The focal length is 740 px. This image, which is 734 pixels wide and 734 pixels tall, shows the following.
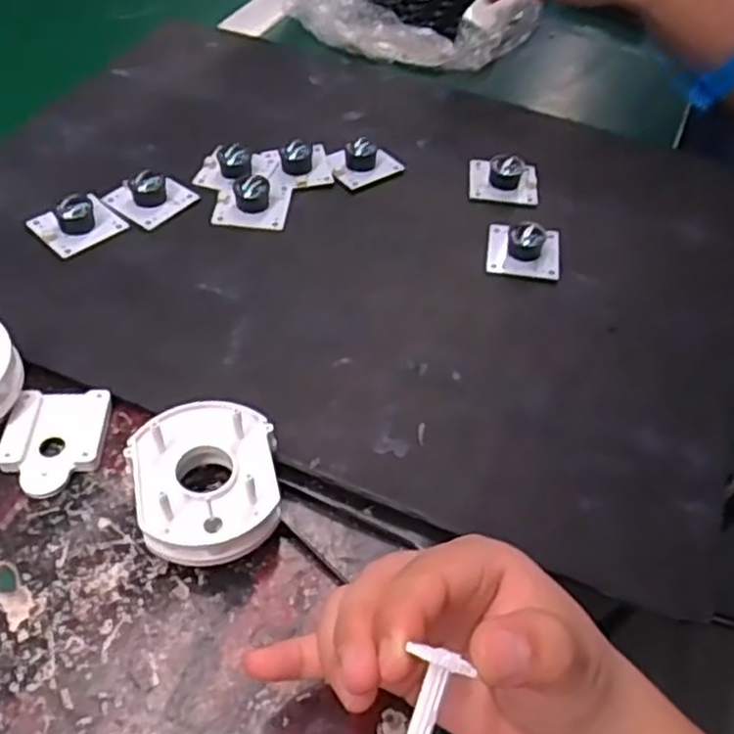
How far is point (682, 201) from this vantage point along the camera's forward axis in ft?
1.697

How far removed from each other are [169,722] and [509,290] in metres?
0.285

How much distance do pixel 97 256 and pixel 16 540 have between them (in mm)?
176

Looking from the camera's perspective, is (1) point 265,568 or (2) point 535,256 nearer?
(1) point 265,568

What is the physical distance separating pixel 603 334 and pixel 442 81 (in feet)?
0.922

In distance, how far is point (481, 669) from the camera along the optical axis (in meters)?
0.197

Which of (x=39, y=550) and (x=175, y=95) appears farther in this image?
(x=175, y=95)

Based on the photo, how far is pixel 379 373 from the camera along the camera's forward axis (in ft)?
1.257

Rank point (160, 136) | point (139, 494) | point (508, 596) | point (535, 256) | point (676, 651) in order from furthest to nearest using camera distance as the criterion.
point (676, 651)
point (160, 136)
point (535, 256)
point (139, 494)
point (508, 596)

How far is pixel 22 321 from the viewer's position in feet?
1.272

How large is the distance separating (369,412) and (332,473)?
4.0 cm

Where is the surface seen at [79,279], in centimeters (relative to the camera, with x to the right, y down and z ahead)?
(-16.0, -4.9, 41.5)

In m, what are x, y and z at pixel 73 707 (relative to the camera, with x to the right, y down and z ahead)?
(-0.109, 0.127, 0.278)

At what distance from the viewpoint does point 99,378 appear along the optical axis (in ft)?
1.209

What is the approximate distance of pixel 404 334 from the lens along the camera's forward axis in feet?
1.321

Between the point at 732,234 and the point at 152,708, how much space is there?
0.431 meters

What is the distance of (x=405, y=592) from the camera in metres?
0.220

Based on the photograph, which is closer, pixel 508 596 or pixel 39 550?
pixel 508 596

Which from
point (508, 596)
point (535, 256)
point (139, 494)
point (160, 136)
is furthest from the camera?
point (160, 136)

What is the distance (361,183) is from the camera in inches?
19.13

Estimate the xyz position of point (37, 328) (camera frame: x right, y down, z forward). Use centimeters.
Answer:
(-17.1, -2.0, 38.6)

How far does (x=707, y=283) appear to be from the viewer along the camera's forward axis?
17.62 inches

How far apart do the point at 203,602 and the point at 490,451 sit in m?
0.149
